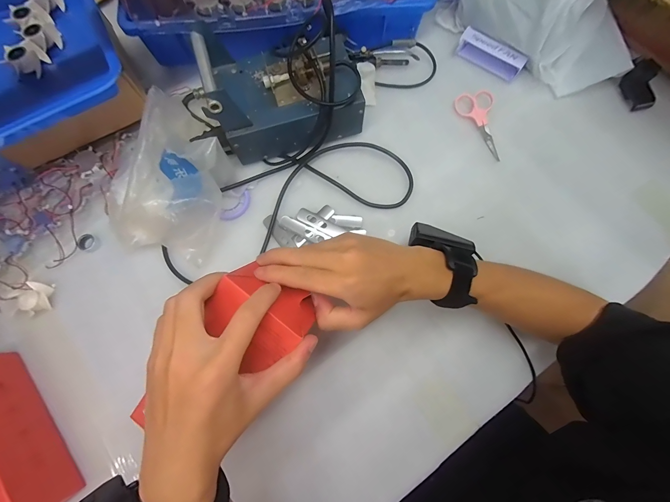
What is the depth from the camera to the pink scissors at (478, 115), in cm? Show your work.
Edges: (488, 92), (495, 160)
Physical size across the view ≈ 9.9 cm
Size in the image = sqrt((495 - 488)^2 + (160 - 92)^2) = 68 px
Focal length ≈ 300 px
Distance = focal length * physical size / size in the image = 300 * 9.9 / 68 = 43.7 cm
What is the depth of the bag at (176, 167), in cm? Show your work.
Edges: (179, 100), (121, 241)
Physical size across the view ≈ 18.8 cm
Size in the image = sqrt((179 - 121)^2 + (241 - 100)^2) = 152 px
Distance = focal length * physical size / size in the image = 300 * 18.8 / 152 = 37.1 cm
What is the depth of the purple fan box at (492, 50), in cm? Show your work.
Edges: (460, 37), (521, 70)
Physical size across the view ≈ 10.4 cm
Size in the image = sqrt((521 - 460)^2 + (70 - 37)^2) = 69 px
Distance = focal length * physical size / size in the image = 300 * 10.4 / 69 = 45.2 cm
